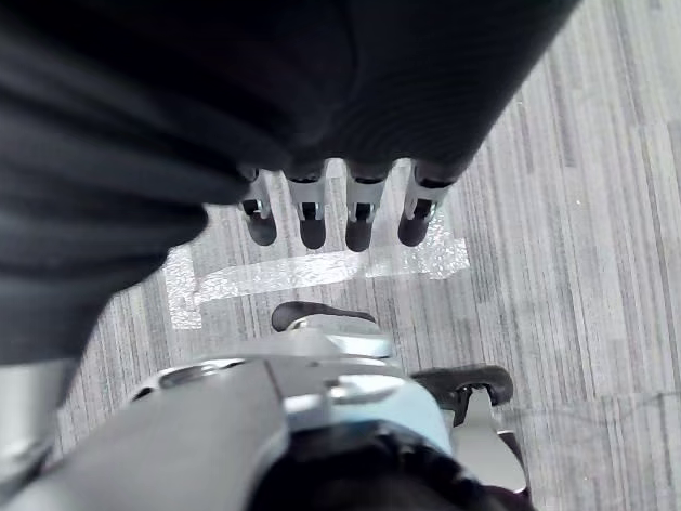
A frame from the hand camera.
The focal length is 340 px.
The camera depth at point (192, 443) is 3.3 in.
The distance from point (243, 157) to point (544, 316) is 24.2 in.
Point (243, 157) has a depth from the camera of 2.8 in.
Judging by eye, point (544, 316) is 22.2 in from the camera.
Depth comparison of point (505, 220) and point (177, 227): the farther is point (505, 220).
